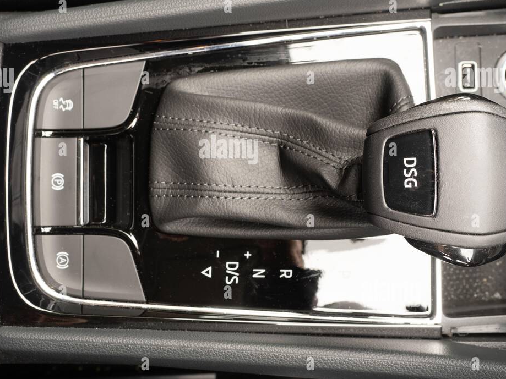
Operator: Determine the distance from the electronic parking brake button at 54,182 to the spot at 109,225. (in millimetres) Reply in plain English.
Robot: The 3D distance between the electronic parking brake button at 54,182 and the spot at 109,225 comes to 34 millimetres.
Operator: Please report the distance between the lens and the spot at 365,251. (in millimetres) Reply in plain English.
Robot: The spot at 365,251 sits 419 millimetres from the camera.
Operator: How far does the camera sit from the chrome trim surround? (in millimetres) Reply in plain English.
Robot: The z-distance from the camera to the chrome trim surround is 419 millimetres.
Operator: Guess how far the spot at 109,225 is from the lens. (in millimetres) Reply in plain English.
Robot: The estimated depth of the spot at 109,225 from the camera is 426 millimetres.
Operator: Can you tell how far the car gear shift lever at 335,165 is from the camera? (in millimetres) Reply in plain English.
Robot: Looking through the camera, the car gear shift lever at 335,165 is about 395 millimetres away.
